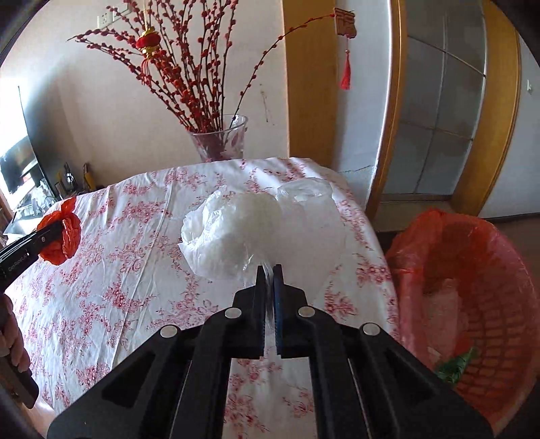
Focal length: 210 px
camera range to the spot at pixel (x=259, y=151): 73.6 cm
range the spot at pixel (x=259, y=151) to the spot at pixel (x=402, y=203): 107.4 cm
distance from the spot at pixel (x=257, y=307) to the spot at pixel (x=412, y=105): 124.3 cm
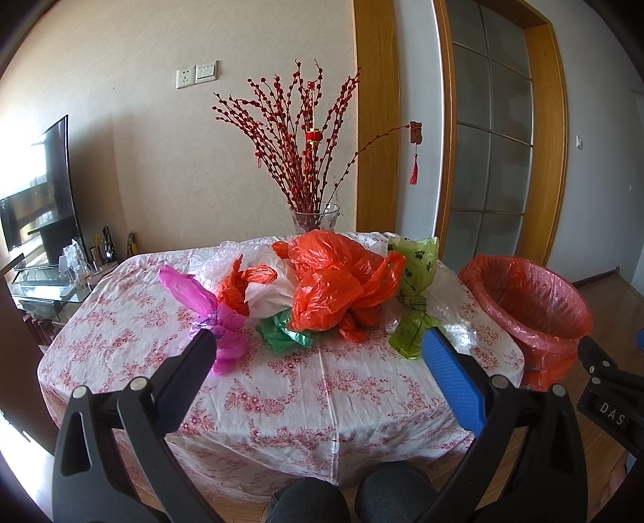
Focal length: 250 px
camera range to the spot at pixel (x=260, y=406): 19.2 cm
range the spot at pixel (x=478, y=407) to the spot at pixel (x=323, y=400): 17.3 cm
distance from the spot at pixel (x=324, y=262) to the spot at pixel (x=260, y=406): 16.9 cm
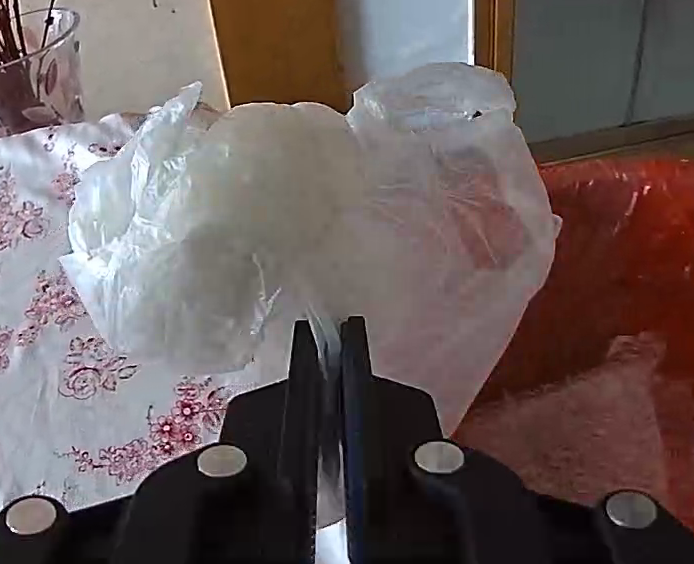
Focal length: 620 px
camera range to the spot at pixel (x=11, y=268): 30.4 cm
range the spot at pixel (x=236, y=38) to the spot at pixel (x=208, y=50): 4.7 cm
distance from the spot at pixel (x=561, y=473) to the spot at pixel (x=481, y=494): 28.0 cm
